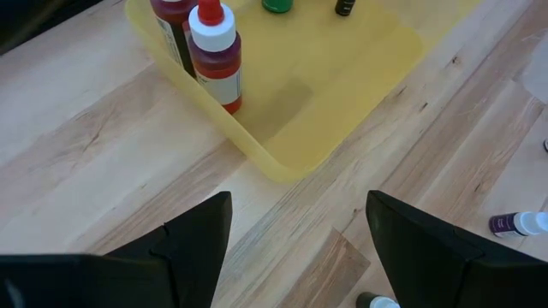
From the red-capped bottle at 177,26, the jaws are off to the right as seen in the photo.
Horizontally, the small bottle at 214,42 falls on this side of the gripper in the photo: left
